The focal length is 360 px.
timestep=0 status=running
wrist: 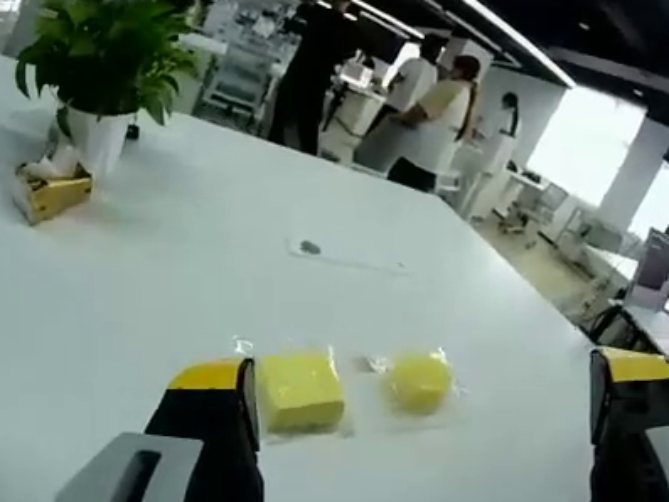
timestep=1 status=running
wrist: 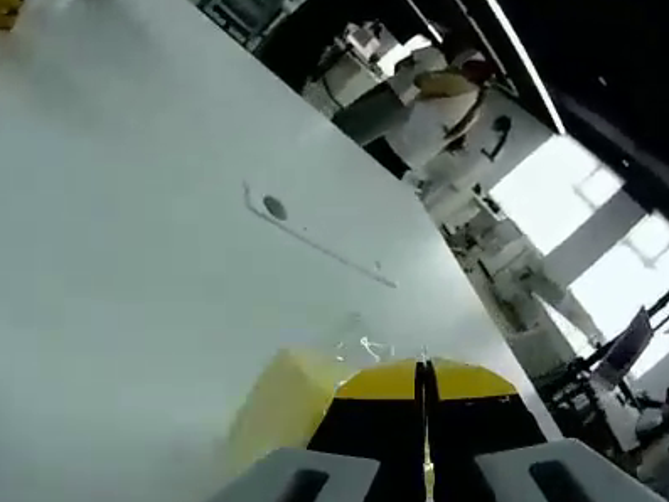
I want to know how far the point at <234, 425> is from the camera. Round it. Roughly 23 cm.
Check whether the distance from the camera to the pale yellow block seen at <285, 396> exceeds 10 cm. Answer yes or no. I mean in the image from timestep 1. yes
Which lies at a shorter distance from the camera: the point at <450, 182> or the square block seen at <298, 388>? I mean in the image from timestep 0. The square block seen at <298, 388>, it seems.
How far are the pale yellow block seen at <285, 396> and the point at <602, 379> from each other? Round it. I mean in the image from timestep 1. About 95 cm.
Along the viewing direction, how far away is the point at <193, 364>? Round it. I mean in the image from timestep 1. It's 24 cm away.
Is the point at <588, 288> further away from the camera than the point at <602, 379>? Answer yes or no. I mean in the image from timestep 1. yes
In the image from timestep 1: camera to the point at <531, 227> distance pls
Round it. That's 470 cm.
